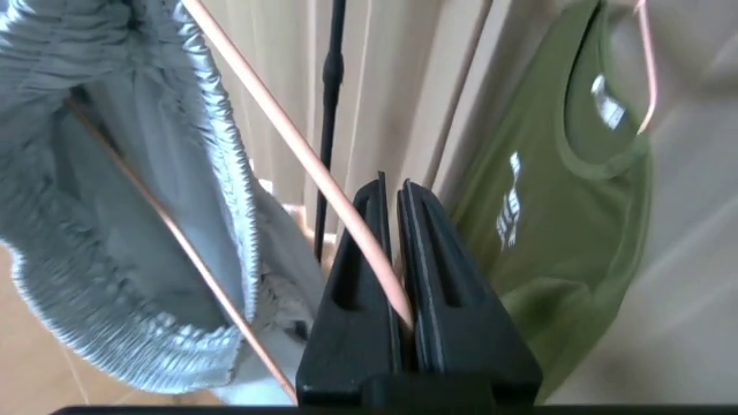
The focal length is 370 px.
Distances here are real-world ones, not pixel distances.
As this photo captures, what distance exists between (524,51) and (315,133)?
0.650m

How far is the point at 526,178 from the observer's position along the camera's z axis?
48.0cm

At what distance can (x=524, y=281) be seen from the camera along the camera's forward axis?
16.12 inches

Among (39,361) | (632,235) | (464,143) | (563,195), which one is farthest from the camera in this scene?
(39,361)

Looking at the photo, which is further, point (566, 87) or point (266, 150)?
point (266, 150)

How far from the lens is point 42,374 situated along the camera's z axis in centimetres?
109.7

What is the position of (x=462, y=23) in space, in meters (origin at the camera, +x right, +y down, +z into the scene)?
(0.150, -0.294, 0.583)

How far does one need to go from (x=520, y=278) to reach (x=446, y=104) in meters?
0.392

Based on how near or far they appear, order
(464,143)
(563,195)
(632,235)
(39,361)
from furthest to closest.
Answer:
(39,361)
(464,143)
(563,195)
(632,235)

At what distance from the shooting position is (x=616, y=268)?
0.276 m

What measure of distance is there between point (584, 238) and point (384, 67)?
1.821 ft

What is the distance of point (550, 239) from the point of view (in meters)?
0.382

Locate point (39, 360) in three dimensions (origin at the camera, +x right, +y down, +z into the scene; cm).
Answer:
(-98.8, 44.9, 112.1)

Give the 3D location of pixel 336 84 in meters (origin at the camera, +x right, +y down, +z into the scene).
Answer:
(-0.062, -0.252, 0.748)

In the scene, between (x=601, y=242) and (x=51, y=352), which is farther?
(x=51, y=352)

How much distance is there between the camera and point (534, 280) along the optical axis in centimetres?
38.1

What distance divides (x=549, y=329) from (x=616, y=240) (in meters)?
0.099

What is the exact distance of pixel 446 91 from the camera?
0.687m

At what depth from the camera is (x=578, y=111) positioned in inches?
15.32

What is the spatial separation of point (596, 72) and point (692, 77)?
19.4 cm

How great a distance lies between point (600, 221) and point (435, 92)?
1.524ft

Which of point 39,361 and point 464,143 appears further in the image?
point 39,361

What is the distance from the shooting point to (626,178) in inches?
11.45
